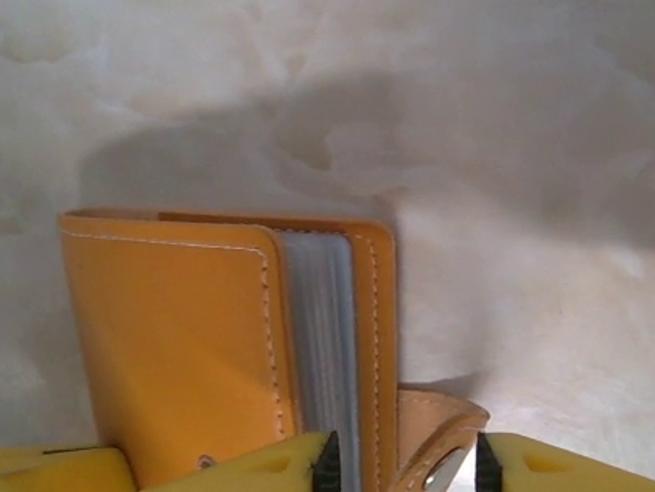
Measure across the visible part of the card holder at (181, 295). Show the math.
Actual size ~ 10.0 cm
Edges: (63, 257), (463, 454)
Size in pixels = sqrt((463 - 63)**2 + (454 - 257)**2) = 446 px
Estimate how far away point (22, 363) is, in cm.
16.7
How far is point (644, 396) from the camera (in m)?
0.131
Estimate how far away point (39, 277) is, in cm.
15.9
